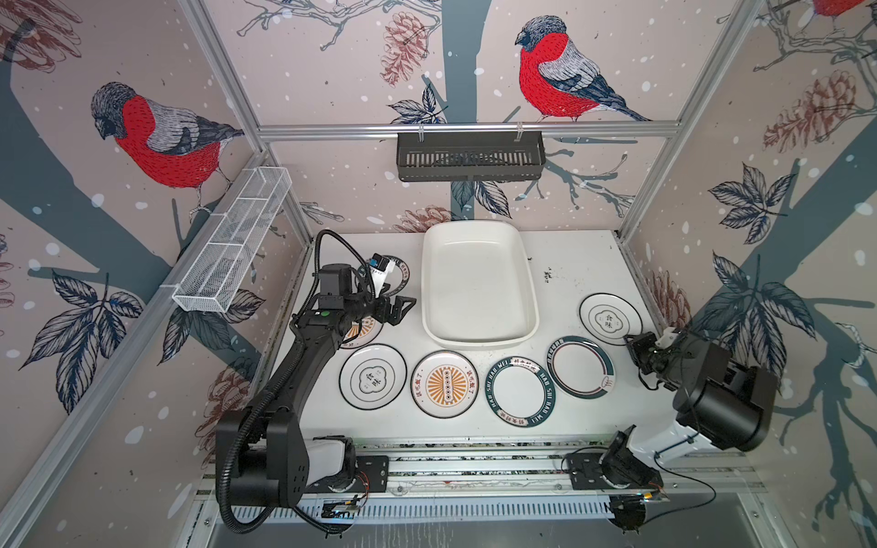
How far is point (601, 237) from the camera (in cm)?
122.2
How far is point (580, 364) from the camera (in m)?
0.912
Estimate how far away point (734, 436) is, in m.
0.449
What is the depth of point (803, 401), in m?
0.628
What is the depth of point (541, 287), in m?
1.083
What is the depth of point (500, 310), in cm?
101.5
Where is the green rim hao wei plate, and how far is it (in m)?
(520, 391), 0.864 m
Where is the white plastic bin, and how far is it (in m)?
(479, 292), 1.058 m
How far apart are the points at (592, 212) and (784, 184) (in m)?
0.579
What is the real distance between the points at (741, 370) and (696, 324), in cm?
46.1
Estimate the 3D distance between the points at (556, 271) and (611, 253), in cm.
23.4
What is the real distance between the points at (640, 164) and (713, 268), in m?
0.399
